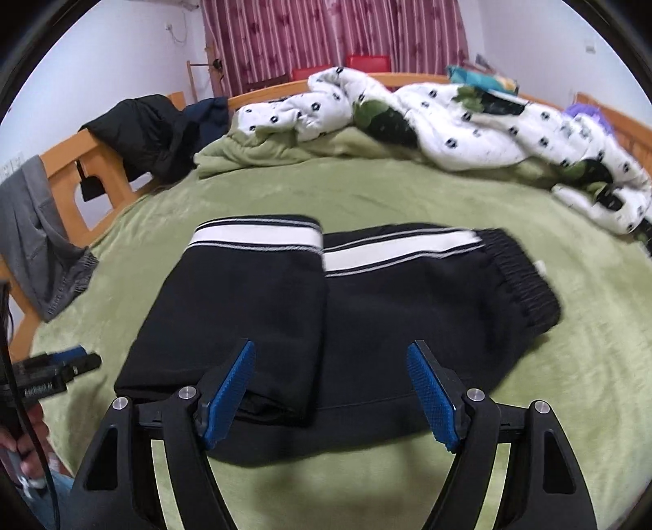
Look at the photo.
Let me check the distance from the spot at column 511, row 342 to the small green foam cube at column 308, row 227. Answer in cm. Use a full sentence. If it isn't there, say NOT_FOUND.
NOT_FOUND
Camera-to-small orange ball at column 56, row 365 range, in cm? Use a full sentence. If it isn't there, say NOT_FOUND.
NOT_FOUND
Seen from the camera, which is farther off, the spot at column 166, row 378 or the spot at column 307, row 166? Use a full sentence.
Looking at the spot at column 166, row 378 and the spot at column 307, row 166, the one further back is the spot at column 307, row 166.
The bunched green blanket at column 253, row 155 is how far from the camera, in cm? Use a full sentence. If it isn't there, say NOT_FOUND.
Looking through the camera, the bunched green blanket at column 253, row 155 is about 67.5 cm away.
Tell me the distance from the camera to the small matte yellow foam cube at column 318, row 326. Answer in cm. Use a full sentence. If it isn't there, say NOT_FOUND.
NOT_FOUND
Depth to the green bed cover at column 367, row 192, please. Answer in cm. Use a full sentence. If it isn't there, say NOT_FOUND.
Measured from the camera, the green bed cover at column 367, row 192 is 46.8 cm away.
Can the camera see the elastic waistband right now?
Yes.
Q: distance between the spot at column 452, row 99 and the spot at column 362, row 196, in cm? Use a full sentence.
The real-world distance between the spot at column 452, row 99 and the spot at column 362, row 196 is approximately 44.3 cm.
